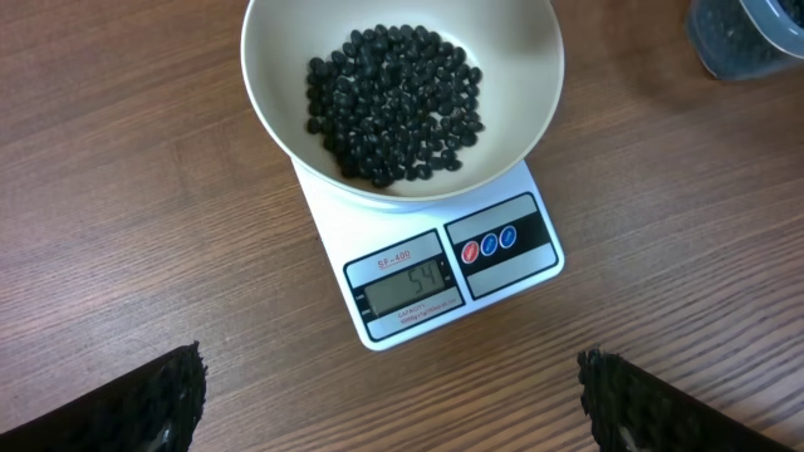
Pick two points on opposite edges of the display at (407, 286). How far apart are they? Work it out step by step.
True size ≈ 5.1 cm
Edge pixels: (370, 302), (440, 272)
Size in pixels = √((440 − 370)² + (302 − 272)²) = 76 px
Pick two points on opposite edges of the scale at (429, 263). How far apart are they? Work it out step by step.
True size ≈ 15.1 cm
Edge pixels: (329, 259), (533, 182)
Size in pixels = √((533 − 329)² + (259 − 182)²) = 218 px
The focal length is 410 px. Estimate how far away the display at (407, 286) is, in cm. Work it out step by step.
Distance = focal length × true size ÷ size in pixels = 410 × 5.1 ÷ 76 = 27.5 cm
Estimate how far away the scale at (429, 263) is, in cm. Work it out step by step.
Distance = focal length × true size ÷ size in pixels = 410 × 15.1 ÷ 218 = 28.4 cm
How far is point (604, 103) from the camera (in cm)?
32.8
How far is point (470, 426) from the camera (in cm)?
27.6
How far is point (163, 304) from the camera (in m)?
0.28
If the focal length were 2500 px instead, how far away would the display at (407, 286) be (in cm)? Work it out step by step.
Distance = focal length × true size ÷ size in pixels = 2500 × 5.1 ÷ 76 = 167.8 cm
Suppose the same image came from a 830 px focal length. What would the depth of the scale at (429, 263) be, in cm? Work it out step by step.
Distance = focal length × true size ÷ size in pixels = 830 × 15.1 ÷ 218 = 57.5 cm
